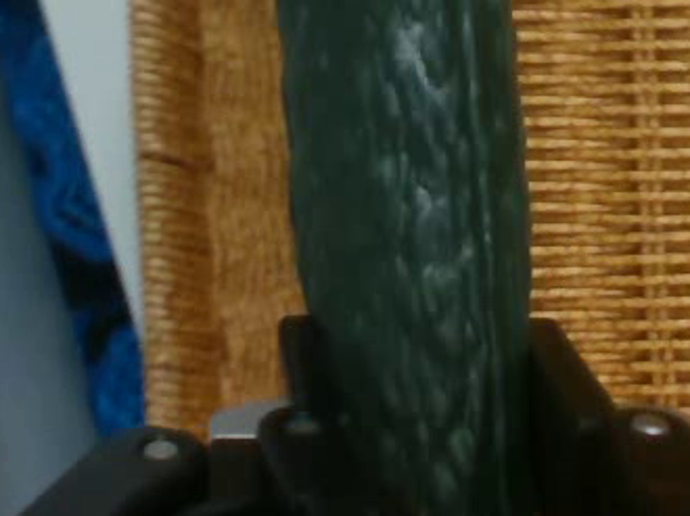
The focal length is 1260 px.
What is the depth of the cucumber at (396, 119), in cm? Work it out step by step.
True span ≈ 2.9 cm
Edges: (290, 130), (519, 107)
Span in the image = √((519 - 290)² + (130 - 107)²) = 230 px
Distance = focal length · true span / span in the image = 1260 · 2.9 / 230 = 15.9 cm
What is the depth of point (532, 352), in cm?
16.1
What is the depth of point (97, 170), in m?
0.369
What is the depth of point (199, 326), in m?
0.286
